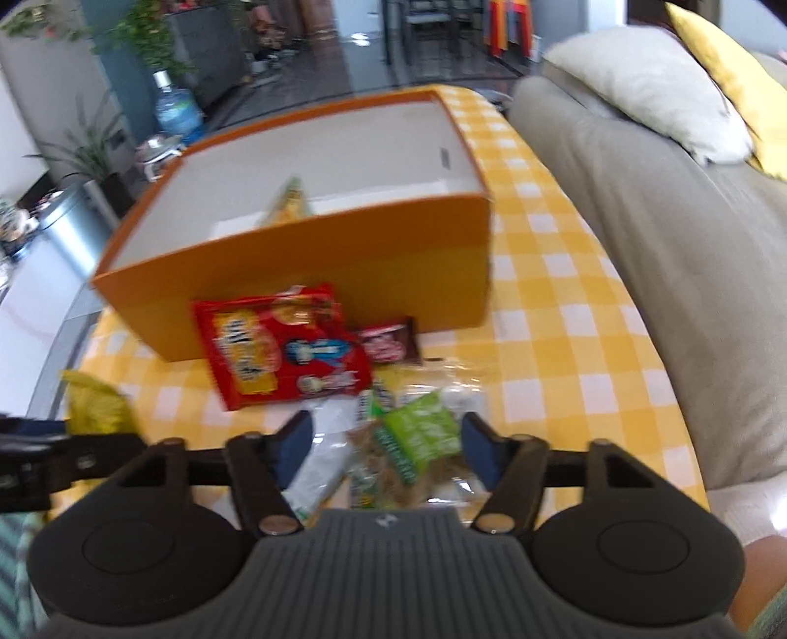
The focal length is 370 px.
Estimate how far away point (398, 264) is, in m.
0.22
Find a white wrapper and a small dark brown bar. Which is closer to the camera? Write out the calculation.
White wrapper: at (320, 467), depth ~ 21.9 cm
Small dark brown bar: at (389, 342), depth ~ 25.7 cm
Comparison: 21.9 < 25.7
Answer: white wrapper
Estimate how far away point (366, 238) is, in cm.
20.4
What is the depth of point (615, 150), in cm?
46.3
